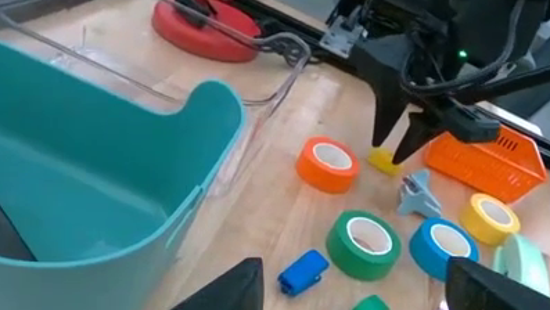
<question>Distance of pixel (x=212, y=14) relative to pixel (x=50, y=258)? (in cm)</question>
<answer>41.3 cm</answer>
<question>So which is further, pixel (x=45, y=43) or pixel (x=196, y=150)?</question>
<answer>pixel (x=45, y=43)</answer>
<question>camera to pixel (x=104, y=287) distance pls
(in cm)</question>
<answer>17.8 cm</answer>
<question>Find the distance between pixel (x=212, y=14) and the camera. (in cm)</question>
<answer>61.5 cm</answer>
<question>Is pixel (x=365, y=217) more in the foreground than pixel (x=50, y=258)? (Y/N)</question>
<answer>N</answer>
